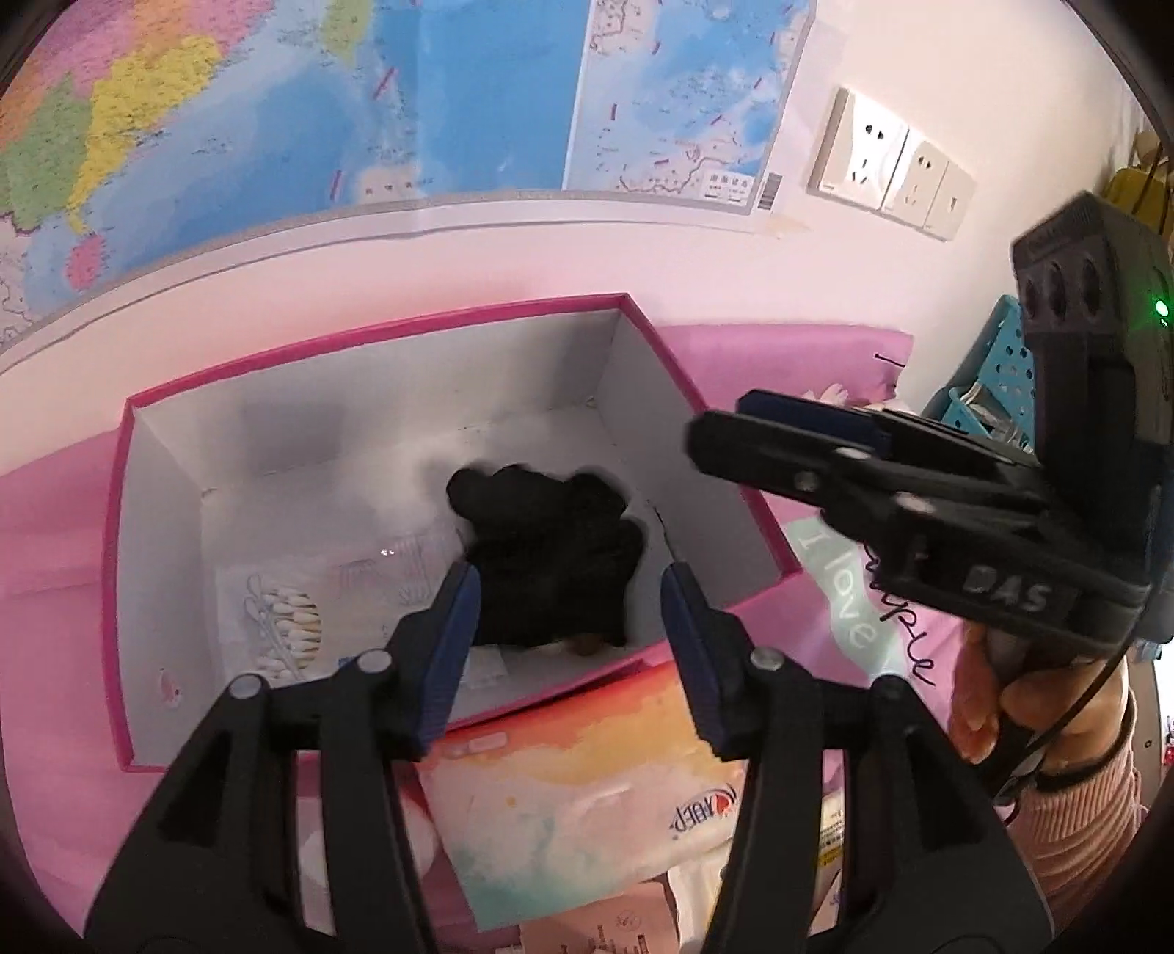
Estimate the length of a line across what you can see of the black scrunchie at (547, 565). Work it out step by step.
Actual size: about 8.3 cm
Edge pixels: (545, 474), (548, 644)
Size in the image = sqrt((548 - 545)^2 + (644 - 474)^2) = 170 px
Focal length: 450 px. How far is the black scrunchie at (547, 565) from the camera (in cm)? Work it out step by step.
Distance from the camera = focal length * actual size / size in the image = 450 * 8.3 / 170 = 22.0 cm
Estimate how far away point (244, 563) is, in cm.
20.2
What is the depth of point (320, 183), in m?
0.159
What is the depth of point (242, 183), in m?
0.140
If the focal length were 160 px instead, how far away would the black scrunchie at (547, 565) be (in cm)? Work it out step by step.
Distance from the camera = focal length * actual size / size in the image = 160 * 8.3 / 170 = 7.8 cm
